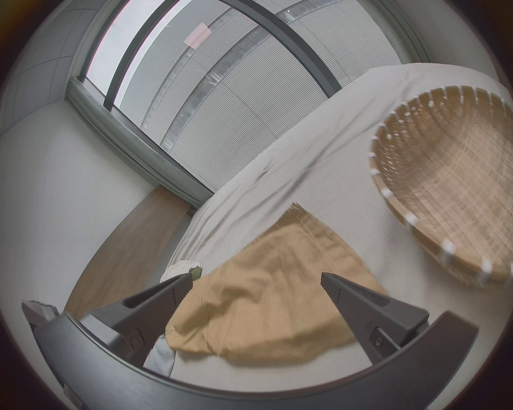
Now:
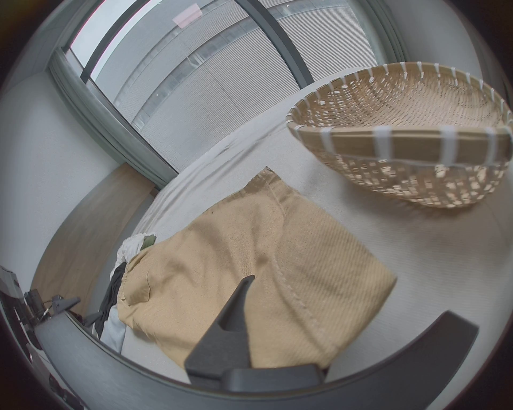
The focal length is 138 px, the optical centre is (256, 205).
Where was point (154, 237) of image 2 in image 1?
[200, 269]
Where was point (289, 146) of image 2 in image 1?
[349, 181]
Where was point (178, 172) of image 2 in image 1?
[213, 192]
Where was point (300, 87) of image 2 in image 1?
[328, 96]
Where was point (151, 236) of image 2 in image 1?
[196, 268]
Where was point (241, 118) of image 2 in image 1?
[271, 133]
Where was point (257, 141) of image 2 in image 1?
[304, 169]
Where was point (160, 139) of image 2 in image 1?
[191, 161]
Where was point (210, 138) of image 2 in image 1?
[241, 156]
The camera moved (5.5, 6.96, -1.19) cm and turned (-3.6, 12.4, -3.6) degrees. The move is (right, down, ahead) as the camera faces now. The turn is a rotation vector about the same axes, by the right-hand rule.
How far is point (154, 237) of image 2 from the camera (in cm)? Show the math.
Match in image 1: (200, 269)
Lens distortion: too large to triangulate
Depth by eye ~ 40.4 cm
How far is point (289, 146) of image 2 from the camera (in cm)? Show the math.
Match in image 1: (349, 181)
Lens distortion: too large to triangulate
Depth by eye ~ 26.0 cm
